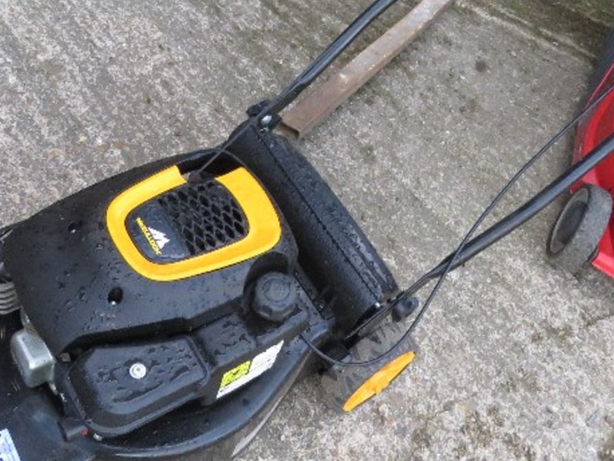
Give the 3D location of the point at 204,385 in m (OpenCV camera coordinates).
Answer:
(-0.17, 0.27, 1.61)

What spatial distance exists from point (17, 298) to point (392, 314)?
0.71m

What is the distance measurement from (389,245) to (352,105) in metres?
0.52

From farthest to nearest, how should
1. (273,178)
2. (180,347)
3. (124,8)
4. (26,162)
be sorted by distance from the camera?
1. (124,8)
2. (26,162)
3. (273,178)
4. (180,347)

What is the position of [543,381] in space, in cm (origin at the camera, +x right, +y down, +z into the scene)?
(62, 39, 231)

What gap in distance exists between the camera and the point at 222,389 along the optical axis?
67.2 inches

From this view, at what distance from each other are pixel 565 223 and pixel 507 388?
1.71 ft

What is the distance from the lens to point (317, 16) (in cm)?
292

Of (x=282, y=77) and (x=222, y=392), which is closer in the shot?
(x=222, y=392)

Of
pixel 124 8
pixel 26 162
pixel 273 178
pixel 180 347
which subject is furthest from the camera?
pixel 124 8

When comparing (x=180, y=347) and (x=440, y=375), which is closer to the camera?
(x=180, y=347)

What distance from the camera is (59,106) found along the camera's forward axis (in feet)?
8.09

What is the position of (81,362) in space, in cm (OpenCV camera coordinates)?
(-37, 21, 153)

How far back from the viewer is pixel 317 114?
2.63 meters

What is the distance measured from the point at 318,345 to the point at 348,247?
23 centimetres

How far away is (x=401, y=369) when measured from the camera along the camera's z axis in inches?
83.4

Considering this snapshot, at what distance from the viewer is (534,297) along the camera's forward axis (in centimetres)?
246

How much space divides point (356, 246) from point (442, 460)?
1.99 feet

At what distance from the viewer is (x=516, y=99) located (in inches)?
115

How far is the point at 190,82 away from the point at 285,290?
1204mm

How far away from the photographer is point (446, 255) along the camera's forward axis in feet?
8.18

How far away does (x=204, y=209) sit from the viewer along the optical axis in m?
1.67

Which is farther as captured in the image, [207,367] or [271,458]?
[271,458]
